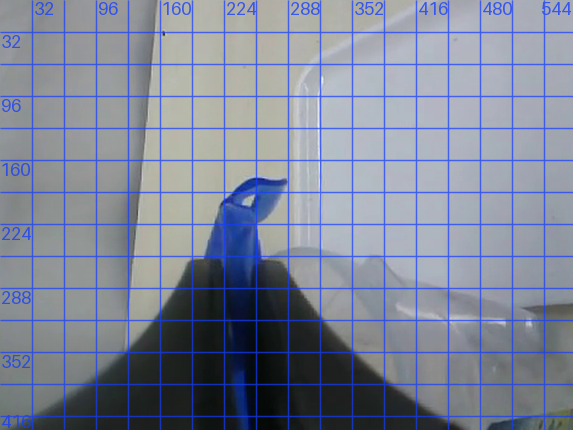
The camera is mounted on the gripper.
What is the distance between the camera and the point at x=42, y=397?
About 54.1 centimeters
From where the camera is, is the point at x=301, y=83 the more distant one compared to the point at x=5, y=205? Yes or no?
No
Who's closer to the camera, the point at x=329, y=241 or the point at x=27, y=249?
The point at x=329, y=241
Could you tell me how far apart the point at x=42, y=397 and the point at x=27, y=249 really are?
About 13.2 centimeters
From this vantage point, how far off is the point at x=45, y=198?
About 56.8 centimeters
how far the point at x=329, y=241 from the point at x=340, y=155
About 6.0 centimeters
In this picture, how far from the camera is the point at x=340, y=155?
About 42.3 centimeters
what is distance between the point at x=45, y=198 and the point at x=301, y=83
About 28.2 centimeters
